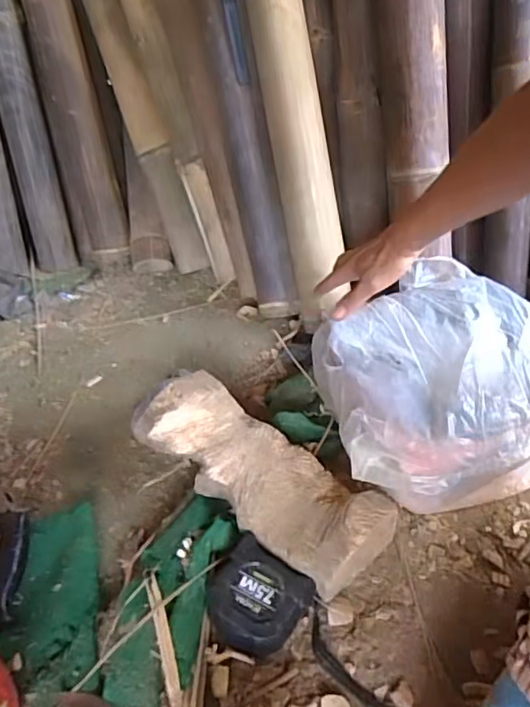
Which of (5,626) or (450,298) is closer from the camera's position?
(5,626)

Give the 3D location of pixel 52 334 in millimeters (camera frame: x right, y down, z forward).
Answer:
(-365, -33, 940)

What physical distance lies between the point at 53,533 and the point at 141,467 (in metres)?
0.126

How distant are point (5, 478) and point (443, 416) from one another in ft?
1.697

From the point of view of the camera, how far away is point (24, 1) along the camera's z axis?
89.9 cm

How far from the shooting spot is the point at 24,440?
723mm

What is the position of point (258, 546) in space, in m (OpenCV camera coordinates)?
(-0.006, 0.183, 0.520)

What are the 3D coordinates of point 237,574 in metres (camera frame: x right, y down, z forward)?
(-0.025, 0.200, 0.495)

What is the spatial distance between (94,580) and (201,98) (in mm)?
704

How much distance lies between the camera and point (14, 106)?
96.8 cm

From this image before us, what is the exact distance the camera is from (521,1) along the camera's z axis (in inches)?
28.30

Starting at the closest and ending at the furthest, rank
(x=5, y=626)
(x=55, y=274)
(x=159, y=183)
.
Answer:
(x=5, y=626) → (x=159, y=183) → (x=55, y=274)

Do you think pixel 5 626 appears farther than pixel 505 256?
No

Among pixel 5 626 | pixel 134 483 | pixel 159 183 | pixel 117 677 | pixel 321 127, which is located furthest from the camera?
pixel 159 183

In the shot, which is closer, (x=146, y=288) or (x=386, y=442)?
(x=386, y=442)

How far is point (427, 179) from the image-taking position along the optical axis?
756 mm

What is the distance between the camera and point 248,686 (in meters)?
0.456

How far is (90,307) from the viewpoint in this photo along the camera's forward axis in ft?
3.316

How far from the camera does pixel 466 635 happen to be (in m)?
0.475

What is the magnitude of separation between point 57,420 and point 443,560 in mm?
518

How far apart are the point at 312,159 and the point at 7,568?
650 mm

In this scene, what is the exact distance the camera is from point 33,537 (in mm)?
577

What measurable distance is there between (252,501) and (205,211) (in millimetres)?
583
